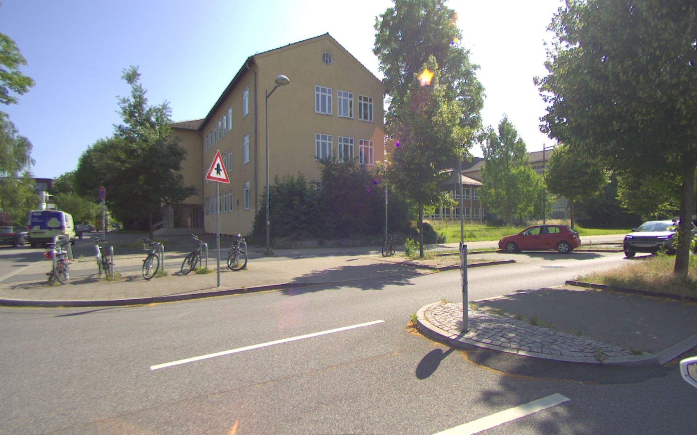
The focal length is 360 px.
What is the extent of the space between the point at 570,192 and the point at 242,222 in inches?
904

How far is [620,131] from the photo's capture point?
7304 millimetres

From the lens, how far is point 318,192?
73.2ft

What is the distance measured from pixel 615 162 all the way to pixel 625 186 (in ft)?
76.1

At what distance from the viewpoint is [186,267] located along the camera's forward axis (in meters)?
10.7

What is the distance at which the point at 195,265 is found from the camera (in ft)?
37.4

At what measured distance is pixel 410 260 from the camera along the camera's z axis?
1288cm

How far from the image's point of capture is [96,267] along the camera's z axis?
11.9 meters

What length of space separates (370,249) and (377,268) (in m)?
5.96

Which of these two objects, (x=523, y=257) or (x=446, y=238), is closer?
(x=523, y=257)

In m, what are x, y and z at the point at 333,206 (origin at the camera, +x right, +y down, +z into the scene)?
(-1.07, -0.80, 21.88)

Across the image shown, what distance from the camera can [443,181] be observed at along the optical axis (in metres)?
13.5

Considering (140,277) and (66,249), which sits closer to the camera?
(140,277)

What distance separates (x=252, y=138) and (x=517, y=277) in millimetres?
21223

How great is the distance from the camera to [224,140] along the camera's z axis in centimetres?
3348

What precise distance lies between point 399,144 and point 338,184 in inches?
351

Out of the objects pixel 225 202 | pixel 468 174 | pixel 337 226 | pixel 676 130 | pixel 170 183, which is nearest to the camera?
pixel 676 130

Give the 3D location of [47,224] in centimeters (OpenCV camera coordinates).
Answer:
(-2105, 26, 2476)

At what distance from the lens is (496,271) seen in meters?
10.3

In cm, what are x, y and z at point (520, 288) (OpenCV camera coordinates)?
(343, 133, 722)

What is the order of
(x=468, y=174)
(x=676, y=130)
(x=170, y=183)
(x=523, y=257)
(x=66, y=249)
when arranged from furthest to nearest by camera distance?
(x=468, y=174), (x=170, y=183), (x=523, y=257), (x=66, y=249), (x=676, y=130)

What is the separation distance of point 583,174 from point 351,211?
12828mm
